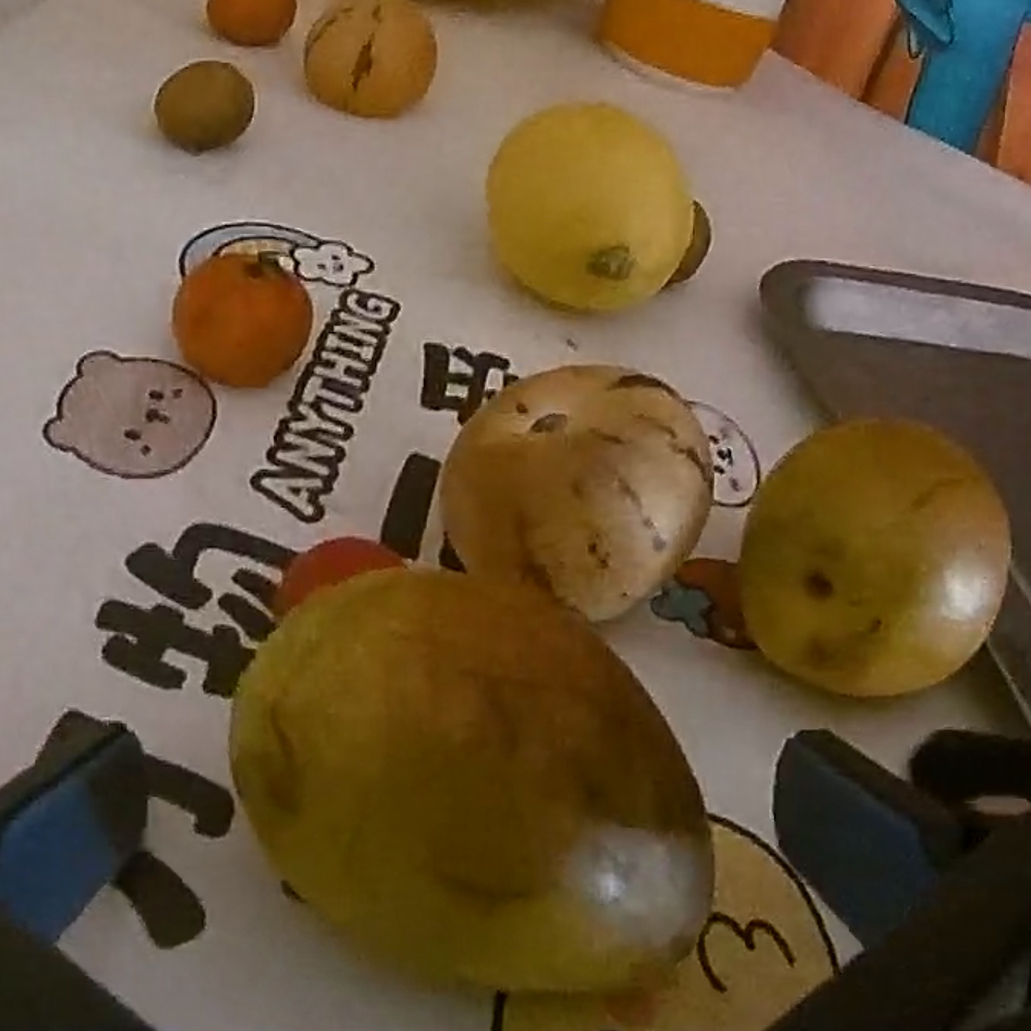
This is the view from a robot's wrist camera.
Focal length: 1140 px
Which side of the image centre has room free of the metal tray located at column 988, row 340, left or right? left
Is the round yellow-brown fruit located at column 872, row 554 neither right of the centre nor in the exact middle of the photo? no
If the lemon slid into the round yellow-brown fruit located at column 872, row 554, which way would the round yellow-brown fruit located at column 872, row 554 get knocked from the camera's view, left or right? right
A robot reported the pear as the less distant object compared with the striped melon. Was that report accurate? yes
After a pan to centre the metal tray located at column 988, row 340 that goes twice as far as needed, on which side of centre does the metal tray located at column 988, row 340 end up, left or right? left
